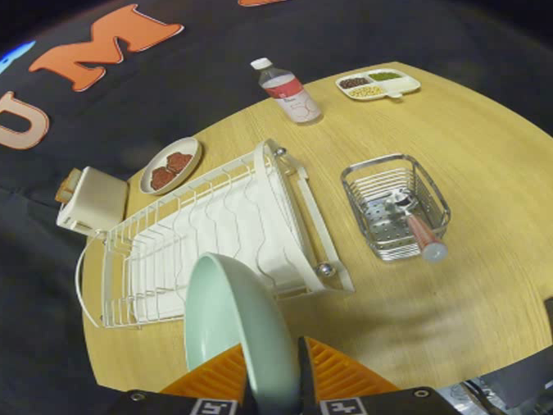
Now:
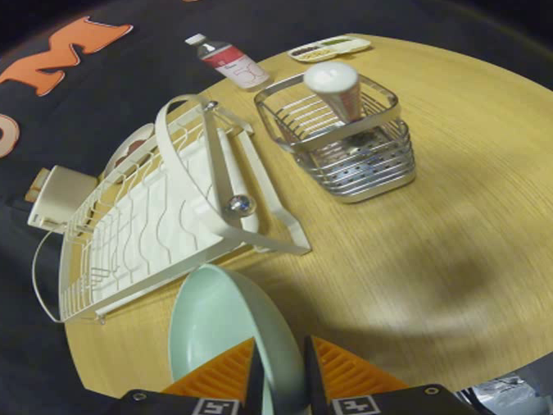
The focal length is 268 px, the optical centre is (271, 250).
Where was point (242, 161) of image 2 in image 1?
[301, 209]
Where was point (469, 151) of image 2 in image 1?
[480, 231]
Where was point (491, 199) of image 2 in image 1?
[486, 271]
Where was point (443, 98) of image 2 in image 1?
[471, 177]
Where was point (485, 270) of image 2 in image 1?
[471, 319]
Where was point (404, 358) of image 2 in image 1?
[409, 372]
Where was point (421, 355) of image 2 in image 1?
[421, 371]
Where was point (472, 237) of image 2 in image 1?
[467, 296]
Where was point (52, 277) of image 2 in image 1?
[65, 268]
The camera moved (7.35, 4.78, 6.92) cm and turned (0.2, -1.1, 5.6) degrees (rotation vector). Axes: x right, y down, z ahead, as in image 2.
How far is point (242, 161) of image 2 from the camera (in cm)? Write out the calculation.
Same point in image 1: (301, 209)
Lens distortion: too large to triangulate
Depth by eye ≈ 30.6 cm
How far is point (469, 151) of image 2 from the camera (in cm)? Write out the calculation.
Same point in image 1: (480, 231)
Lens distortion: too large to triangulate
Depth by eye ≈ 16.6 cm
